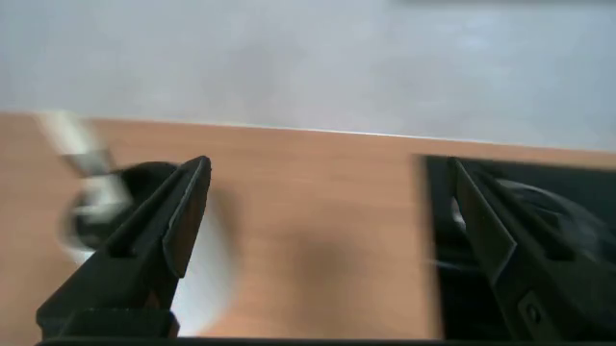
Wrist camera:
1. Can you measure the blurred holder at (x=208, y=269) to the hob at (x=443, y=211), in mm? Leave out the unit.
442
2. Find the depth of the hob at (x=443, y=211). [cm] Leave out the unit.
61.2
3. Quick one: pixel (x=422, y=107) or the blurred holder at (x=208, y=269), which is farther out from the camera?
pixel (x=422, y=107)
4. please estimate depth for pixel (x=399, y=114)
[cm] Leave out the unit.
79.0
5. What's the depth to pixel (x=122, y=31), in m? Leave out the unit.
0.770
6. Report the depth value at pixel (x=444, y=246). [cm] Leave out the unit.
54.8
